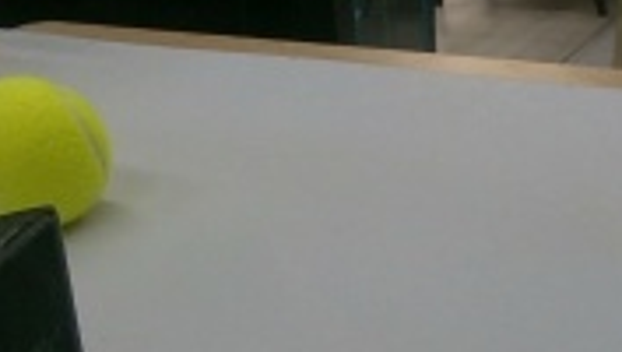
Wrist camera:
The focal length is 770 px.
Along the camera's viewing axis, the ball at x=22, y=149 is 322mm out.
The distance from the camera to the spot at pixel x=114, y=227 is 354mm.
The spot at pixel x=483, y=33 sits 3192mm from the camera.
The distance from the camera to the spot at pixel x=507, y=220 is 316mm.
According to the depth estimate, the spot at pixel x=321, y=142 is 419mm from the camera.
